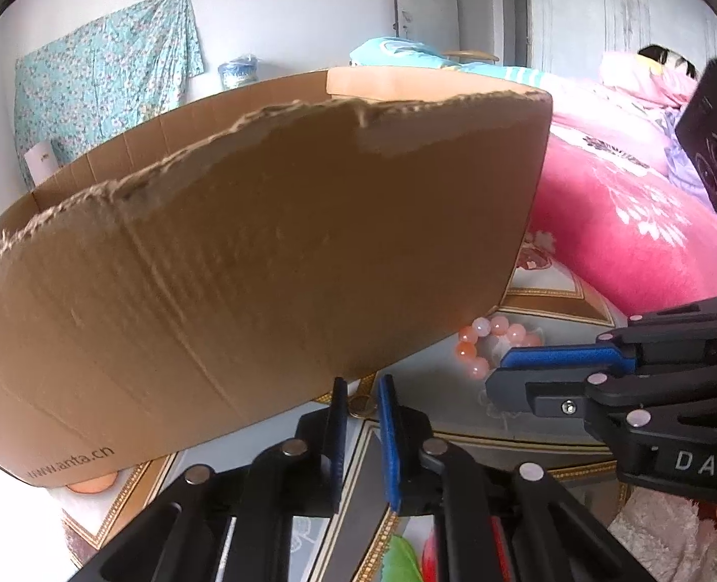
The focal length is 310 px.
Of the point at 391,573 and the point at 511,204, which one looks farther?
the point at 511,204

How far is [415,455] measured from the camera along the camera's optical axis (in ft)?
0.250

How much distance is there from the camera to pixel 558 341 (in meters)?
0.139

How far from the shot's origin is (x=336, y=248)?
0.269 feet

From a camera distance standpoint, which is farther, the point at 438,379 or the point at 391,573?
the point at 438,379

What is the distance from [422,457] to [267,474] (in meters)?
0.041

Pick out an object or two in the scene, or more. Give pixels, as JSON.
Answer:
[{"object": "small gold ring", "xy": [360, 404]}, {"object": "bracelet", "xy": [489, 340]}]

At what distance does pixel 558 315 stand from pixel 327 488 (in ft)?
0.503

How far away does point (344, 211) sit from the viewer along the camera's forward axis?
76mm

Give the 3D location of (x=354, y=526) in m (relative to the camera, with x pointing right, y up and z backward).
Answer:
(-0.001, -0.083, -0.087)

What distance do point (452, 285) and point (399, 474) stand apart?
0.244 feet

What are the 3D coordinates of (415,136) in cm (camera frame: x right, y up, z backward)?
(1.4, 3.9, -7.0)

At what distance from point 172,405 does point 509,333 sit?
5.83 inches

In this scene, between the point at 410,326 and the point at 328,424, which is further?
the point at 410,326

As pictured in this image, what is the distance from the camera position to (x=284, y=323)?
9.0 centimetres

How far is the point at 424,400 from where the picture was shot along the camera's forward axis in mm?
123

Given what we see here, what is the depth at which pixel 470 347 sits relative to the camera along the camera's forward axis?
13.5 centimetres

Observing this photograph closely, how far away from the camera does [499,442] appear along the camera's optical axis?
105 millimetres
